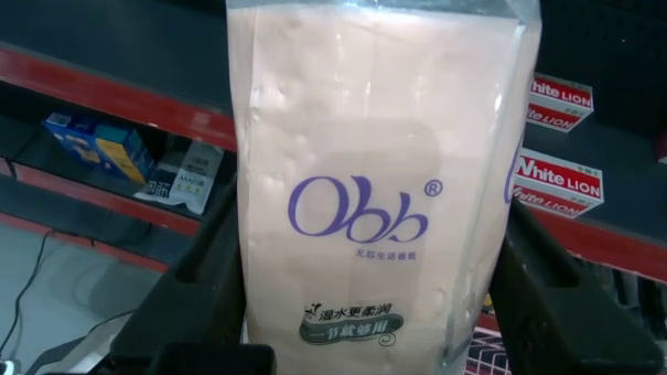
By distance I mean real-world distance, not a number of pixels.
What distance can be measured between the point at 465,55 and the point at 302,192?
0.042 m

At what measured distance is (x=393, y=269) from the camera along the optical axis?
0.272 ft

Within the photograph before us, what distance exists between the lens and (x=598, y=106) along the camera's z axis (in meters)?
0.454

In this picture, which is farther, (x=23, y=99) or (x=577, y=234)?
(x=23, y=99)

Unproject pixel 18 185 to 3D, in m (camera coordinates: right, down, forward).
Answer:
(-1.014, -0.006, 1.147)

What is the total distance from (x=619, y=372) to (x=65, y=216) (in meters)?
1.396

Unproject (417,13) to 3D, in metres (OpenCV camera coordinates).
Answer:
(0.015, -0.032, 0.065)

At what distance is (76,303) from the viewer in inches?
44.31

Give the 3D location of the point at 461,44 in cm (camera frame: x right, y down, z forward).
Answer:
(2.4, -2.6, 6.7)

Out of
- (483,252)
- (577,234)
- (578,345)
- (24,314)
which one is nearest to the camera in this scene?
(578,345)

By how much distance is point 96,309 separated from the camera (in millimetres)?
1124

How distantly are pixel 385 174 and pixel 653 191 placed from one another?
0.483 metres

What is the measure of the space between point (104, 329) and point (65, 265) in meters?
0.389

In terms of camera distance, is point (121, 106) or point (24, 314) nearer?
point (121, 106)

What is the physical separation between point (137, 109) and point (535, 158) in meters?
0.427

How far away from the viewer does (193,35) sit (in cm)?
44.3

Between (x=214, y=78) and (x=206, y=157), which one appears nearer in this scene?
(x=214, y=78)

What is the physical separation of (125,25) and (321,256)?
48.7 cm

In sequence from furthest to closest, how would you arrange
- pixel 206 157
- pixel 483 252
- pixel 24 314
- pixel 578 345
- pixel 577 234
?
1. pixel 24 314
2. pixel 206 157
3. pixel 577 234
4. pixel 483 252
5. pixel 578 345

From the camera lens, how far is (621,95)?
18.28 inches

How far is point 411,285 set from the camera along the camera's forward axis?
8.5 centimetres

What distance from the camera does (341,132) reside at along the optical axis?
0.071m

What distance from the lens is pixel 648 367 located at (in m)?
0.062
